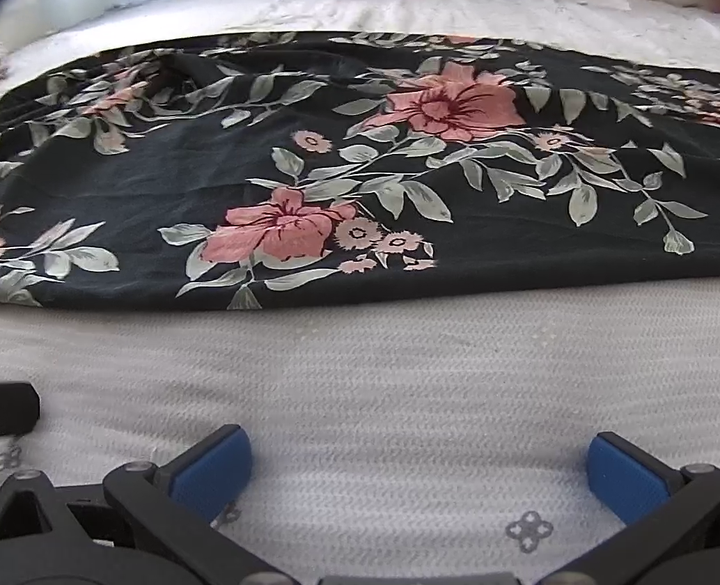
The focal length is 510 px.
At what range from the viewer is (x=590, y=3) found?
970 mm

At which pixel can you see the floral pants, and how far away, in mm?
[356,174], 283 mm

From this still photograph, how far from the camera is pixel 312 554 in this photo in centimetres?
12.6

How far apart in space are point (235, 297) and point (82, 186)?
186 millimetres

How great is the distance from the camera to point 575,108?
1.103ft

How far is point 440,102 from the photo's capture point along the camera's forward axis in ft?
1.14

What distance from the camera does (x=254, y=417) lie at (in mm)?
163

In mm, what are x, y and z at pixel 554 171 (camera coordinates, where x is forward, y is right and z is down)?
(279, 110, -71)

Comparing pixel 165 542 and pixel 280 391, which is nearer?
pixel 165 542

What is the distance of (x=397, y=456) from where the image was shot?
0.15 meters

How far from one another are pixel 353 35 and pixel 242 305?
19.00 inches

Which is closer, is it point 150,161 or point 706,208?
point 706,208

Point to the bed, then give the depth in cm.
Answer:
[426, 370], 17.4 cm

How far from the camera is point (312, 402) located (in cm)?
16.6

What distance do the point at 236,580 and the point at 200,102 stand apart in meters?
0.41

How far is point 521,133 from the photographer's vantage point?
0.31m

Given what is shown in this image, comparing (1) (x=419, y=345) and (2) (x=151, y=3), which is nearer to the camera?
(1) (x=419, y=345)

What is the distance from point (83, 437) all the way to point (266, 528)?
3.03 inches

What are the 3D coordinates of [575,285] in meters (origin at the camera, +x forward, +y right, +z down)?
(0.200, 0.088, -0.003)
